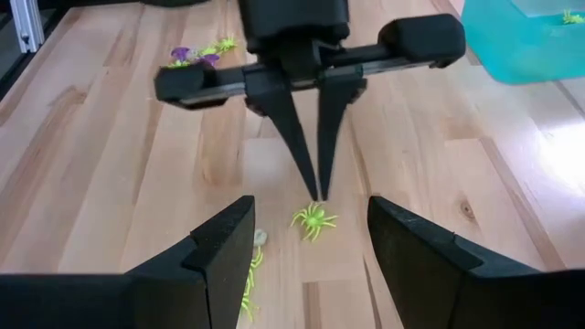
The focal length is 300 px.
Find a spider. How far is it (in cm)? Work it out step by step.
Position in the image: (315, 220)
Opposite edges: (305, 208), (320, 230)
Apparent size = √((320 - 305)² + (230 - 208)²) = 27 px
Real size ≈ 2.0 cm
Distance from the camera = focal length · real size / apparent size = 300 · 2.0 / 27 = 22.2 cm
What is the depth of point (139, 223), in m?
0.230
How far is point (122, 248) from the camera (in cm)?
21.9
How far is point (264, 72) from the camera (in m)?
0.178
